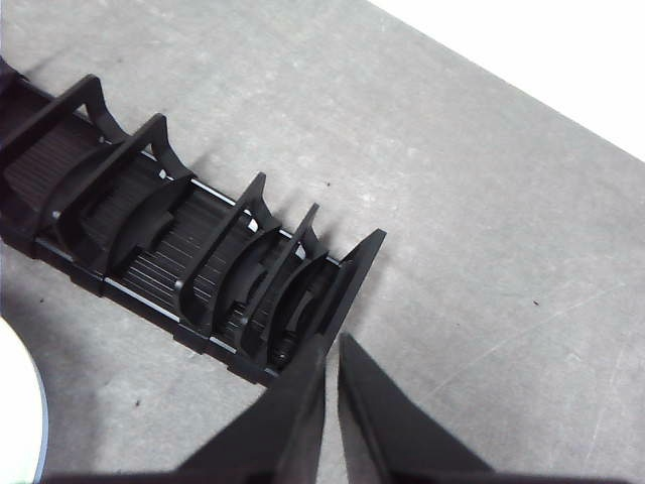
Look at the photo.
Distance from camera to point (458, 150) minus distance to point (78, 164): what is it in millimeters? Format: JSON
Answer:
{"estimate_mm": 185}
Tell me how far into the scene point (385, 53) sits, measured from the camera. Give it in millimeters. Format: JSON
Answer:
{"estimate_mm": 541}
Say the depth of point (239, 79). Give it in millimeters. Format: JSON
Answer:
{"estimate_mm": 454}
